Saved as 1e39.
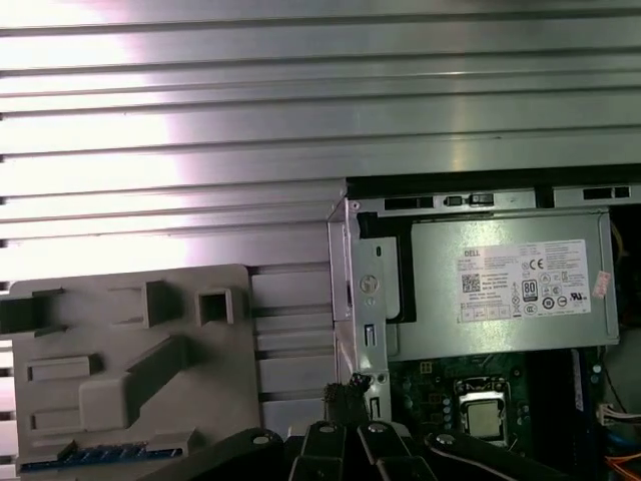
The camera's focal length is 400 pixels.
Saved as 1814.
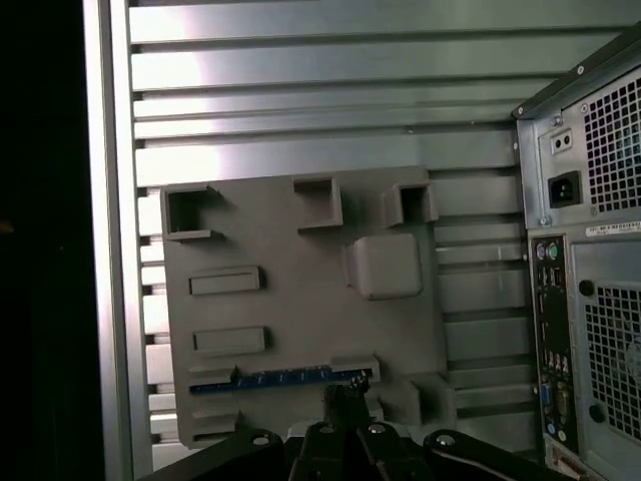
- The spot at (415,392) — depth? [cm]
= 28.3
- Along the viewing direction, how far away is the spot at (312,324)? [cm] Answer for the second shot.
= 31.5
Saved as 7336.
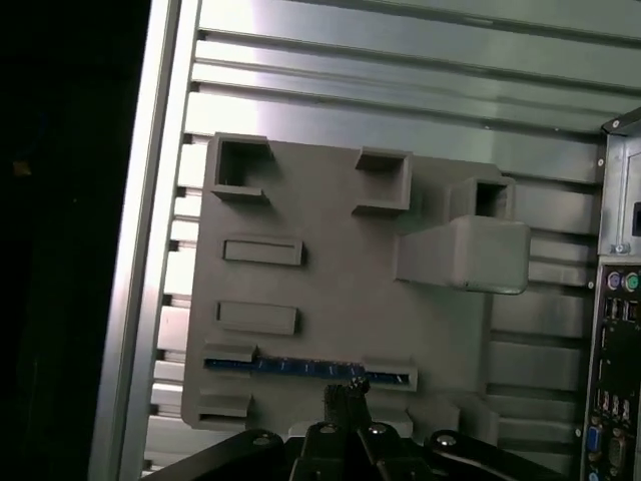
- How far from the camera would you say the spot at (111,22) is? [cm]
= 107.3
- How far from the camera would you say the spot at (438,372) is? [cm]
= 28.6
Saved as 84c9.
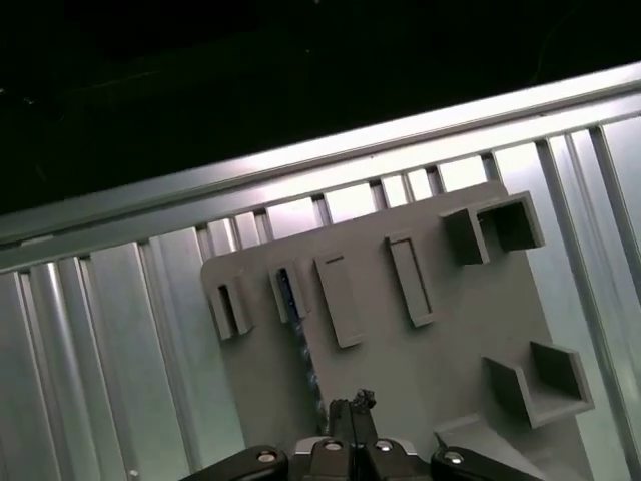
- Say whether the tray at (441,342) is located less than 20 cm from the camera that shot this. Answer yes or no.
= No
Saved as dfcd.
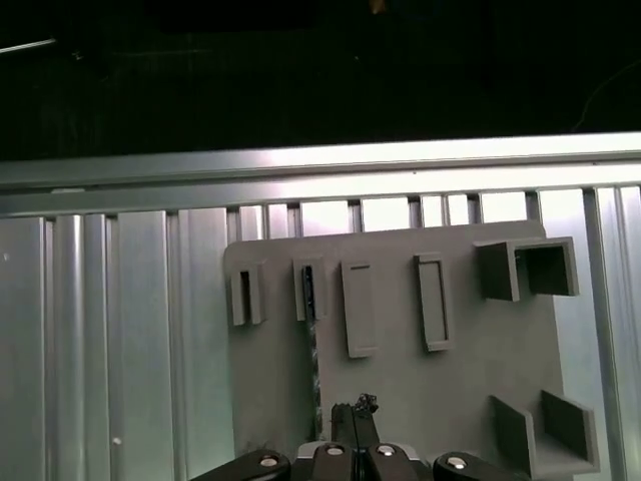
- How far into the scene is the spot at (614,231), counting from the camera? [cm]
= 26.4
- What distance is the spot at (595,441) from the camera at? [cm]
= 21.1
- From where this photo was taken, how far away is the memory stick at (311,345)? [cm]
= 23.9
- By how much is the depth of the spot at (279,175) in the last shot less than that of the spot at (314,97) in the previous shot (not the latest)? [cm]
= 79.0
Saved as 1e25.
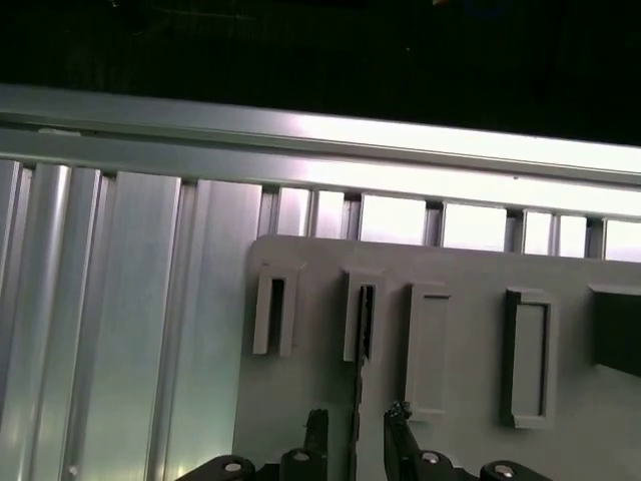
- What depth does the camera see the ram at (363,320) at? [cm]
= 16.0
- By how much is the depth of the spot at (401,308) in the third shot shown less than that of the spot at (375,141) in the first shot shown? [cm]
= 9.5
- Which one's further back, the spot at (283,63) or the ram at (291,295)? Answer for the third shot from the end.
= spot at (283,63)
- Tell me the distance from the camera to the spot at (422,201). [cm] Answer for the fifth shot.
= 26.0
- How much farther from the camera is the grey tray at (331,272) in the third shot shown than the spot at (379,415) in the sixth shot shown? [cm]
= 10.4
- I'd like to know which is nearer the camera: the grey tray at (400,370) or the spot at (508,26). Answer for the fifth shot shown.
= grey tray at (400,370)
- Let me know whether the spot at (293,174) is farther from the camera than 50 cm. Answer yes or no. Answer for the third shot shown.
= No
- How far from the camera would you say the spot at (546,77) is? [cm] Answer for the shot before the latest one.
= 108.2
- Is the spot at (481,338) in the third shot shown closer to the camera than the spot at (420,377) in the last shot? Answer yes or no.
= No
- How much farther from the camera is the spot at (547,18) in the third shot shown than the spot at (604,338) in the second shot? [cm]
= 5.8
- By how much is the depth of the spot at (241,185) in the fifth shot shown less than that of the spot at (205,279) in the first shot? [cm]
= 10.9
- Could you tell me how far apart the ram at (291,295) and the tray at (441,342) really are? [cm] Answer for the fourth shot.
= 10.2
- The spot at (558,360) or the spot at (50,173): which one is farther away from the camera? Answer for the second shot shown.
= spot at (50,173)
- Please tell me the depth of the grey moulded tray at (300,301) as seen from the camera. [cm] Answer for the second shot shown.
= 31.5
